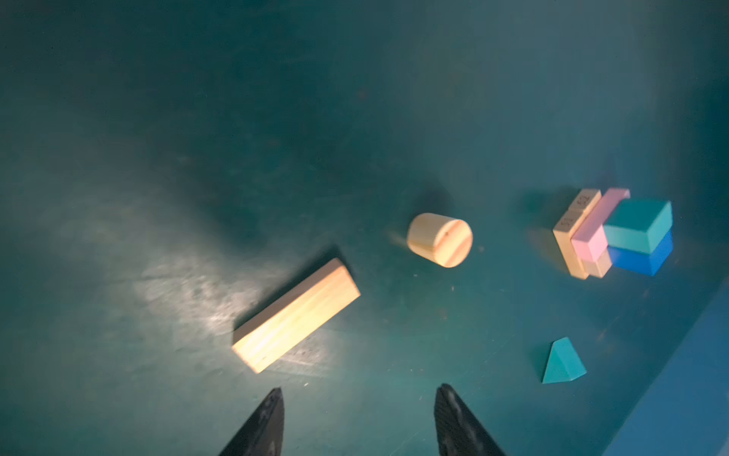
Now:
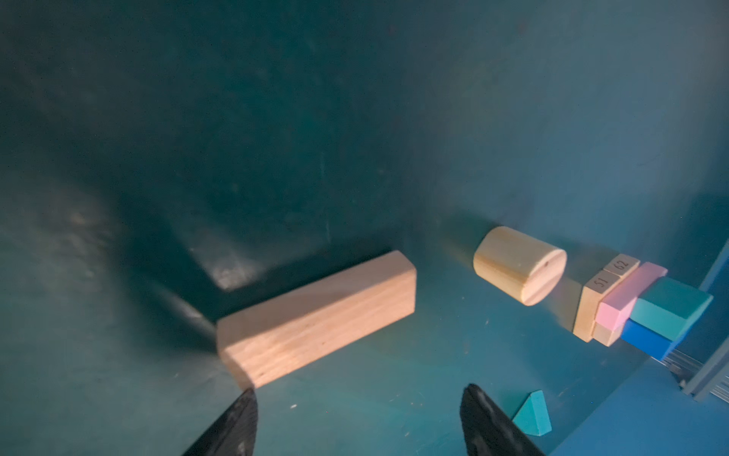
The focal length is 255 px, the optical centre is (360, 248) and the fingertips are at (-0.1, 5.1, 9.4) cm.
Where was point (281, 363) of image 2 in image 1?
[273, 349]
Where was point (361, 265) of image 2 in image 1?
[310, 274]
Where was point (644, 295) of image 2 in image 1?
[608, 221]
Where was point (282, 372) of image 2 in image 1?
[277, 355]
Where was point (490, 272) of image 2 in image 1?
[419, 249]
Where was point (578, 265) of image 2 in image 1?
[546, 211]
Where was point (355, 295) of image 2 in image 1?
[304, 294]
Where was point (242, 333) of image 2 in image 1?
[242, 335]
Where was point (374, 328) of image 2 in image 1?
[332, 312]
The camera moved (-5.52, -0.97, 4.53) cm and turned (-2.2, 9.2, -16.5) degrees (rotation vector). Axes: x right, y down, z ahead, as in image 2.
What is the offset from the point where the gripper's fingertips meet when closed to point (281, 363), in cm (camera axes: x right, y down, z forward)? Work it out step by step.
Same point in image 1: (273, 349)
Lens distortion: small
With the camera's turn undone = (273, 349) rotated by (2.2, -9.2, 16.5) degrees = (200, 309)
Shift in x = 200 − 281 = -81 px
Pixels from centre = 200 − 360 = -160 px
Depth = (focal length × move right − pixels from centre × move ahead) / shift = (255 × (-5.52) − (-160) × 4.53) / (-81) = (-1407.6 − (-724.8)) / (-81) = -682.8 / (-81) = 8.4 cm
Right of the camera ≈ -2.6 cm
Down from the camera ≈ 3.5 cm
Offset = (right, down, depth) − fingertips = (-2.6, 3.5, 8.4) − (-0.1, 5.1, 9.4) = (-2.5, -1.6, -1.0) cm
Is that point where the fingertips would close? no
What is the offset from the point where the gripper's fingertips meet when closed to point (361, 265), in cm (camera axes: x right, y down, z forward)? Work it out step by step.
Same point in image 1: (310, 274)
Lens distortion: small
With the camera's turn undone = (310, 274) rotated by (2.2, -9.2, 16.5) degrees = (262, 243)
Shift in x = 262 − 361 = -99 px
Pixels from centre = 262 − 360 = -98 px
Depth = (focal length × move right − pixels from centre × move ahead) / shift = (255 × (-5.52) − (-98) × 4.53) / (-99) = (-1407.6 − (-443.94)) / (-99) = -963.66 / (-99) = 9.7 cm
Right of the camera = (x − centre x) × depth / focal length = (361 − 360) × 9.7 / 255 = 0.0 cm
Down from the camera = (y − centre y) × depth / focal length = (265 − 248) × 9.7 / 255 = 0.6 cm
Offset = (right, down, depth) − fingertips = (0.0, 0.6, 9.7) − (-0.1, 5.1, 9.4) = (0.1, -4.5, 0.3) cm
Is that point where the fingertips would close? no
